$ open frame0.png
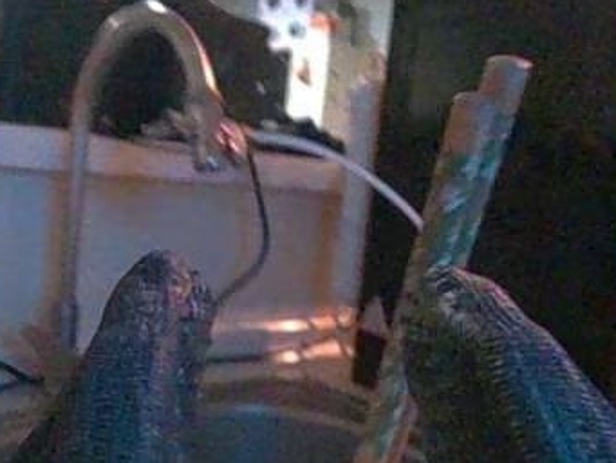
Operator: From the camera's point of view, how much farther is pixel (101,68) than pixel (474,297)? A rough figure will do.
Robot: Subtracting the depth of pixel (474,297) from that of pixel (101,68) gives 0.47 m.
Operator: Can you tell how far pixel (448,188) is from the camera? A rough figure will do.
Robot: The camera sees pixel (448,188) at a depth of 0.14 m.
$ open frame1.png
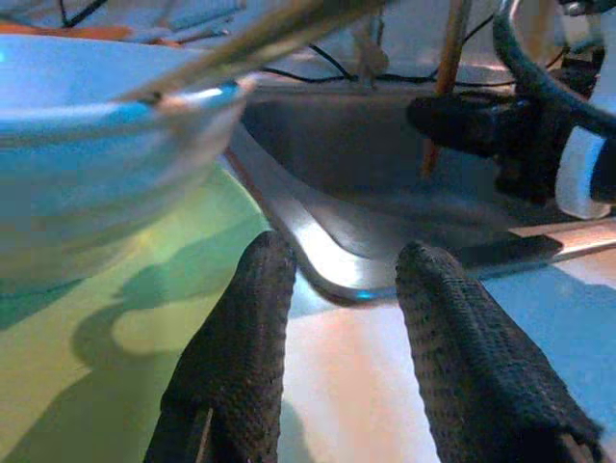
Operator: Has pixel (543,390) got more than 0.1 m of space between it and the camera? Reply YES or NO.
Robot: NO
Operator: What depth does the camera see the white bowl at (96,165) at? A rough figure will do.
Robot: The camera is separated from the white bowl at (96,165) by 0.08 m.
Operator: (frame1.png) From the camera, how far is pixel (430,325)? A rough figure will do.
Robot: From the lens, pixel (430,325) is about 0.07 m away.
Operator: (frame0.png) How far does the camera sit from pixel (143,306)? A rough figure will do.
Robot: The camera sees pixel (143,306) at a depth of 0.08 m.
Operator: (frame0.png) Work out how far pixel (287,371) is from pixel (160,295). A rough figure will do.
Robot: The actual distance between pixel (287,371) and pixel (160,295) is close to 0.71 m.
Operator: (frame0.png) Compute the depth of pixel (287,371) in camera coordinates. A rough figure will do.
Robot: Measured from the camera, pixel (287,371) is 0.78 m away.
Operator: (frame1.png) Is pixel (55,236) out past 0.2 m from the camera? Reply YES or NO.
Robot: NO
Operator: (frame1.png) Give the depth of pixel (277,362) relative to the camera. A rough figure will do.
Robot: The camera is separated from pixel (277,362) by 0.07 m.
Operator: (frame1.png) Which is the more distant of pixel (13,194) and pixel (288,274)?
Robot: Of pixel (13,194) and pixel (288,274), the more distant from the viewpoint is pixel (288,274).
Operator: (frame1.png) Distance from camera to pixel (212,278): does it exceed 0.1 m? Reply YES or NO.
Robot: YES
